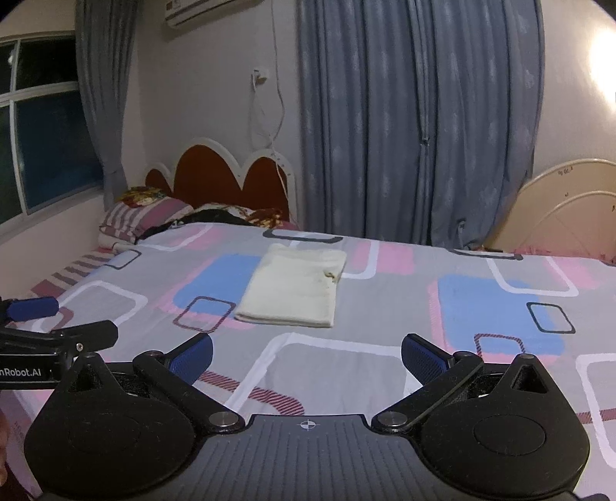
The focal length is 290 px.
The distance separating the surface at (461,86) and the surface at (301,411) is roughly sixty-four inches.
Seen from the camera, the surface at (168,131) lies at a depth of seventy-six inches.
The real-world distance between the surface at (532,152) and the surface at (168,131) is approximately one hundred inches.
